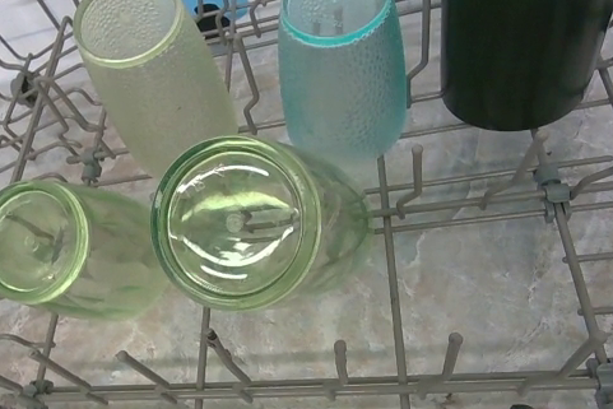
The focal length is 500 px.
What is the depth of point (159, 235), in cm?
17.3
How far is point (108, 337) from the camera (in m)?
0.35
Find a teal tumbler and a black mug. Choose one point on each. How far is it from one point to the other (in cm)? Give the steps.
Teal tumbler: pixel (344, 55), depth ≈ 23.1 cm
Black mug: pixel (529, 29), depth ≈ 22.0 cm
Offset in the image plane ≈ 8.1 cm
Depth offset = 23.1 - 22.0 = 1.1 cm
Distance = sqrt(offset in the image plane^2 + depth offset^2) = sqrt(8.1^2 + 1.1^2) = 8.2 cm
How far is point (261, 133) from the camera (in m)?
0.40
